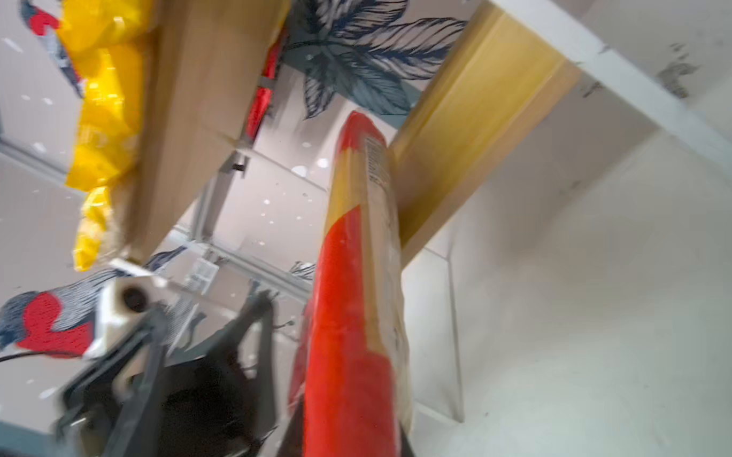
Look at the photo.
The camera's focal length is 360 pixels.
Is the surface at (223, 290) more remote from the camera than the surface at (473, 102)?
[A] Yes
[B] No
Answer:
A
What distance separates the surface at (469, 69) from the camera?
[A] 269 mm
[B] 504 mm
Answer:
A
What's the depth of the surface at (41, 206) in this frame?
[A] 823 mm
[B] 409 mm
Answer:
A
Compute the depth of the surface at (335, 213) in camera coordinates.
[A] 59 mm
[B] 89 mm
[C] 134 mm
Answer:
C
